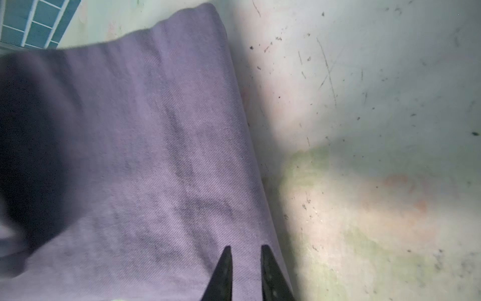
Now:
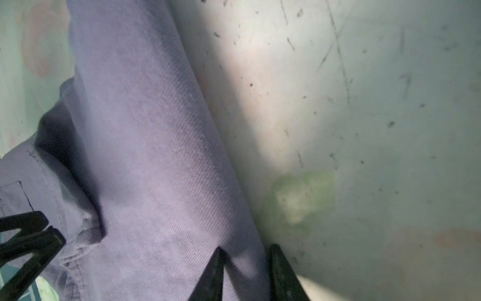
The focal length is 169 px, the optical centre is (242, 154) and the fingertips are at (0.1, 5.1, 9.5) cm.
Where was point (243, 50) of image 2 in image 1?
[275, 77]
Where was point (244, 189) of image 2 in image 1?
[272, 162]
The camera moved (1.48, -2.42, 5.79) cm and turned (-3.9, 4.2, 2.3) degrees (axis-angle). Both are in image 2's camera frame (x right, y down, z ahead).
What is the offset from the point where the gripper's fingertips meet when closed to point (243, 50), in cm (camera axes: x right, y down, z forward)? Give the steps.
Same point in image 1: (275, 77)
Lens distortion: small
Without the rotation = (275, 77) rotated by (3.9, -4.2, -2.3) degrees = (260, 63)
Disparity in x = 260 − 243 = 17 px
Pixels from centre = 260 − 242 = 18 px
Depth = (focal length × move right − pixels from centre × move ahead) ÷ disparity = (169 × 1.48 − 18 × 5.79) ÷ 17 = (250.12 − 104.22) ÷ 17 = 145.9 ÷ 17 = 8.6 cm
Right of the camera ≈ 0.1 cm
Down from the camera ≈ -5.0 cm
Offset = (right, down, depth) − fingertips = (0.1, -5.0, 8.6) − (0.1, 5.1, 9.5) = (0.0, -10.1, -0.9) cm
Is that point where the fingertips would close? no
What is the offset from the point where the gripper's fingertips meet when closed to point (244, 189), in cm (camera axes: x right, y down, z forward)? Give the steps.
Same point in image 1: (272, 162)
Lens distortion: small
Without the rotation = (272, 162) rotated by (3.9, -4.2, -2.3) degrees = (259, 150)
Disparity in y = 150 − 189 = -39 px
Pixels from centre = 150 − 154 = -4 px
Depth = (focal length × move down − pixels from centre × move ahead) ÷ disparity = (169 × (-2.42) − (-4) × 5.79) ÷ (-39) = (-408.98 − (-23.16)) ÷ (-39) = -385.82 ÷ (-39) = 9.9 cm
Right of the camera ≈ 0.1 cm
Down from the camera ≈ 1.9 cm
Offset = (right, down, depth) − fingertips = (0.1, 1.9, 9.9) − (0.1, 5.1, 9.5) = (0.0, -3.2, 0.4) cm
Is that point where the fingertips would close? no
